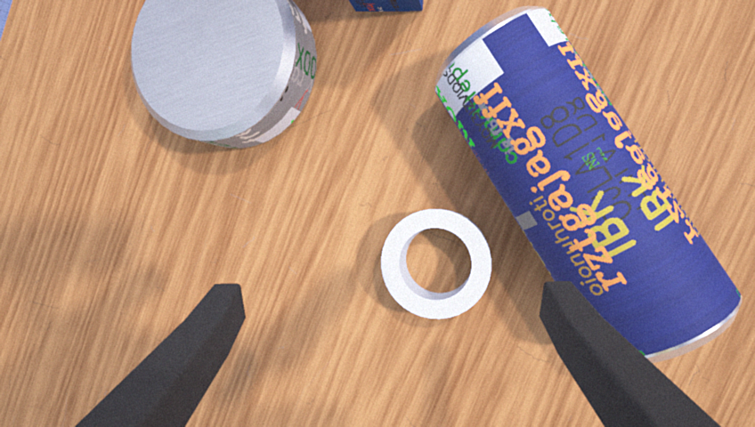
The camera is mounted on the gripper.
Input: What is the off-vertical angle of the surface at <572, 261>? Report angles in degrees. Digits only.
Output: 45
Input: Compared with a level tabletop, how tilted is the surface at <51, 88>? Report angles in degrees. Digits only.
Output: 0
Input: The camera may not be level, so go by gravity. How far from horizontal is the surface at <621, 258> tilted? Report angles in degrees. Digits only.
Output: 9
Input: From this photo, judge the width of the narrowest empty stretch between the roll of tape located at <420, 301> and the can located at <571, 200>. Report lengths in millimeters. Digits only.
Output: 16
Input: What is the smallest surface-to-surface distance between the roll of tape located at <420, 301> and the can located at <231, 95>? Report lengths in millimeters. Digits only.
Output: 75
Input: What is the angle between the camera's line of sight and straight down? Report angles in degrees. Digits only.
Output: 13
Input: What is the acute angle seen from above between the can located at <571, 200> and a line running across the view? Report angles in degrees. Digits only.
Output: 59
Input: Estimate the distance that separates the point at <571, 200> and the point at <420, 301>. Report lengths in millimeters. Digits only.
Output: 79
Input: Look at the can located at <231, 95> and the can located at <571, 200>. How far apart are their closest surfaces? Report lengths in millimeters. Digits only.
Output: 63
